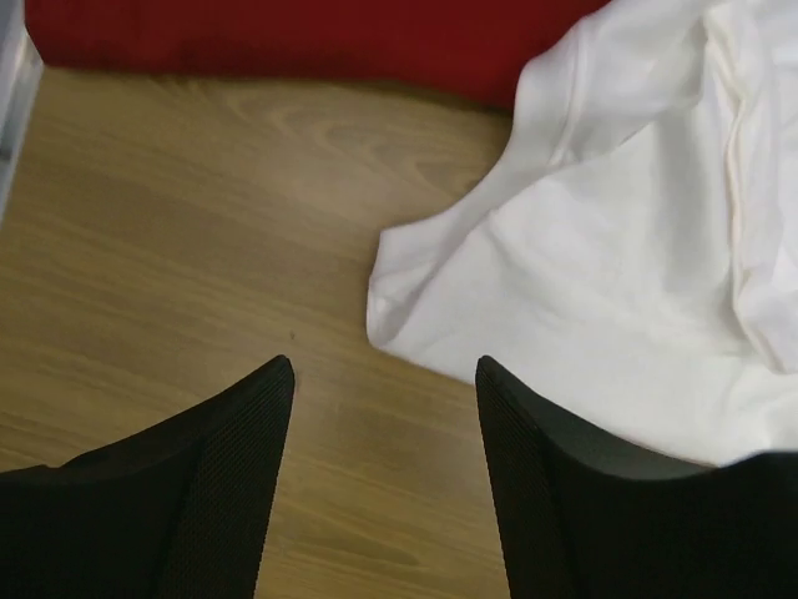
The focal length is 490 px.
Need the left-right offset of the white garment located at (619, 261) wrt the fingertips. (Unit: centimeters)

right 11.7 centimeters

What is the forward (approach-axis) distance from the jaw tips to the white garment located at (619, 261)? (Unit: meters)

approx. 0.095 meters

